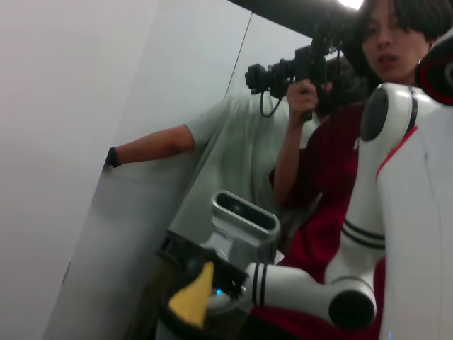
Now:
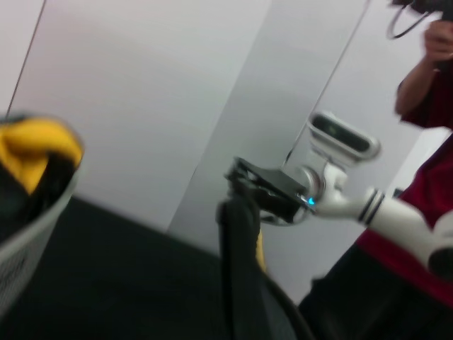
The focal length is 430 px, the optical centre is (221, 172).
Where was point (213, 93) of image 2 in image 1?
[83, 176]
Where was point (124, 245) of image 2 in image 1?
out of view
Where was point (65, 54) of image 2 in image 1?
out of view
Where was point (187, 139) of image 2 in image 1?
[59, 229]
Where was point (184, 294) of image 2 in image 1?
out of view
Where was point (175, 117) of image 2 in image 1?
[42, 206]
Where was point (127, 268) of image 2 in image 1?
out of view
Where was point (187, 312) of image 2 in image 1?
out of view
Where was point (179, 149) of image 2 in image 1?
[50, 242]
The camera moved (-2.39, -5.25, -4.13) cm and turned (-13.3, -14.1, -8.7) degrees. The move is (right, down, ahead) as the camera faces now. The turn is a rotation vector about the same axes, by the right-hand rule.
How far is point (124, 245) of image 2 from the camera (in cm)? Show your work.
Same point in image 1: out of view, so can't triangulate
Depth ≈ 84.6 cm
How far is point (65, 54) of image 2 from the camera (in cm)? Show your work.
Same point in image 1: out of view, so can't triangulate
Depth ≈ 84.5 cm
